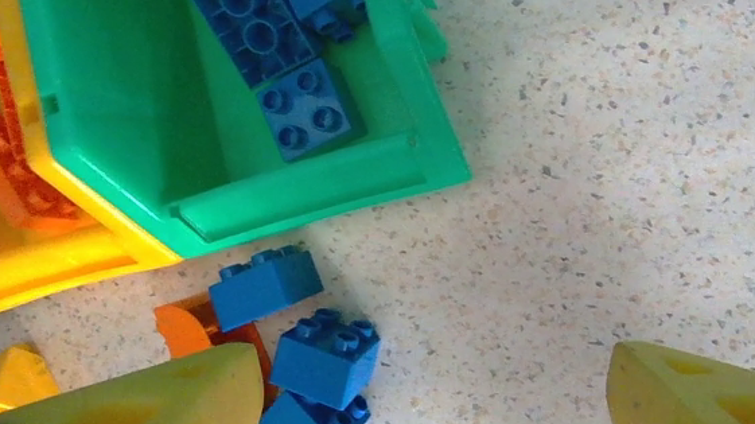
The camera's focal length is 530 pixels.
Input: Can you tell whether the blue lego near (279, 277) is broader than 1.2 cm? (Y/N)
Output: Y
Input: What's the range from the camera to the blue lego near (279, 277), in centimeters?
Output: 19.9 cm
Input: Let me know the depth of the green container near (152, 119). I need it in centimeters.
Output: 19.6 cm
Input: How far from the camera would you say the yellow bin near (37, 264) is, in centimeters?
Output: 21.2 cm
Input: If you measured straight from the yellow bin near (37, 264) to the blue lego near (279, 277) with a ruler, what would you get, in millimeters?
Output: 103 mm
